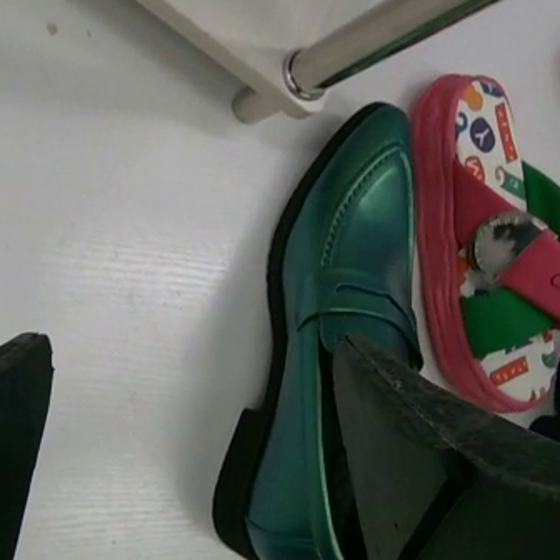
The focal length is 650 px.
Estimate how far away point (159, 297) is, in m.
0.387
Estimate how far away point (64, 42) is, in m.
0.370
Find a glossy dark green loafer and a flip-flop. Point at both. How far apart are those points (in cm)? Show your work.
Glossy dark green loafer: at (339, 264), depth ~ 37.5 cm
Flip-flop: at (509, 247), depth ~ 43.0 cm
Difference across the image ~ 12.4 cm
Depth difference = 43.0 - 37.5 = 5.5 cm
Total distance = sqrt(difference across the image**2 + depth difference**2) = sqrt(12.4**2 + 5.5**2) = 13.6 cm
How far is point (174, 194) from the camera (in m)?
0.396
